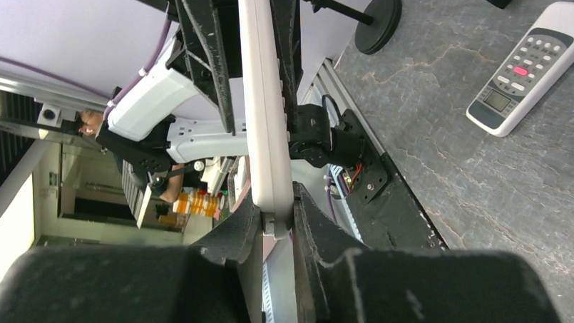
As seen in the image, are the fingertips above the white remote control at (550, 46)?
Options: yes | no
no
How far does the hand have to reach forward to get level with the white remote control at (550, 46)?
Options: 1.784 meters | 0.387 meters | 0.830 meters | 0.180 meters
0.180 meters
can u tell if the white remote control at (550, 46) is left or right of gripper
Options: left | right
right
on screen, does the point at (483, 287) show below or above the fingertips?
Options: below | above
below
